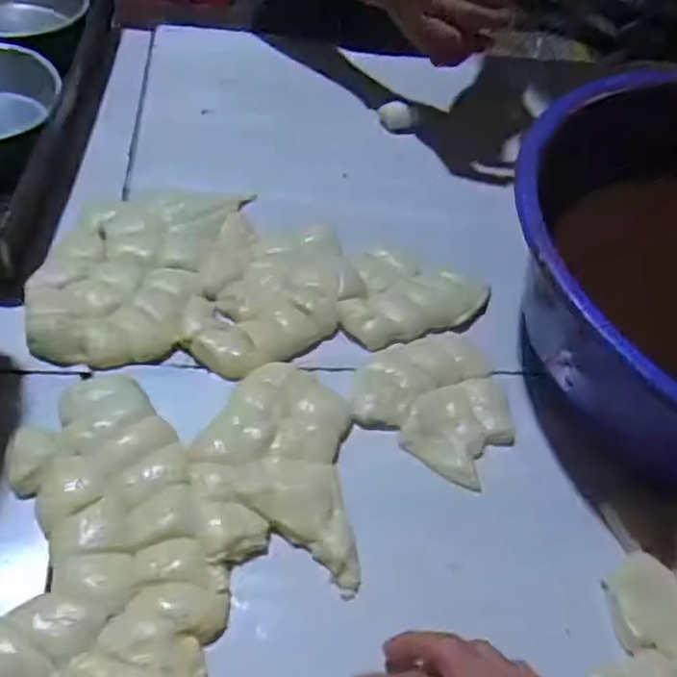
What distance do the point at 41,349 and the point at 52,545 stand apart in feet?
0.511

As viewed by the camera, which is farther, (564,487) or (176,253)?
(176,253)

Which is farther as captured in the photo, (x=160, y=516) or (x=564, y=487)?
(x=564, y=487)

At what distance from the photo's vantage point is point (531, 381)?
1.822 feet

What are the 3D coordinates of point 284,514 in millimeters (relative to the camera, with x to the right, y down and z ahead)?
(-36, 116, 443)

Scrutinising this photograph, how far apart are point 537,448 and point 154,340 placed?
1.008 ft

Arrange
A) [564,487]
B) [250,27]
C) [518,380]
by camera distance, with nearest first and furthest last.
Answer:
1. [564,487]
2. [518,380]
3. [250,27]

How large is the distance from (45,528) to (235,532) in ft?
0.385

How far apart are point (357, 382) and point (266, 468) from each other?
0.102 m

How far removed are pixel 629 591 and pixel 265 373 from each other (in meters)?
0.294

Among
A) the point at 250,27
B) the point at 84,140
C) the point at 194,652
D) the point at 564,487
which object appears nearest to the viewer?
the point at 194,652

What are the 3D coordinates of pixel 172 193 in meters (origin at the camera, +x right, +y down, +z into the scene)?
(-0.155, -0.135, 0.626)

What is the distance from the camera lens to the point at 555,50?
2.135m

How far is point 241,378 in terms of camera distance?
1.674 ft

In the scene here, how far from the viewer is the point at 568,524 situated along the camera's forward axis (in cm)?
48.0

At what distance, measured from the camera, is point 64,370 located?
0.497 metres

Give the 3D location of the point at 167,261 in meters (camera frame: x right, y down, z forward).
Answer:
(-0.145, -0.066, 0.568)

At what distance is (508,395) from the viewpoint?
0.536 m

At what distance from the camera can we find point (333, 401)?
1.651 ft

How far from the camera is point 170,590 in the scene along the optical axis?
398 millimetres

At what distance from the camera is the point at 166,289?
1.796ft

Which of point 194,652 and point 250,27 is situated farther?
point 250,27

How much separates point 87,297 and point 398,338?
252 mm
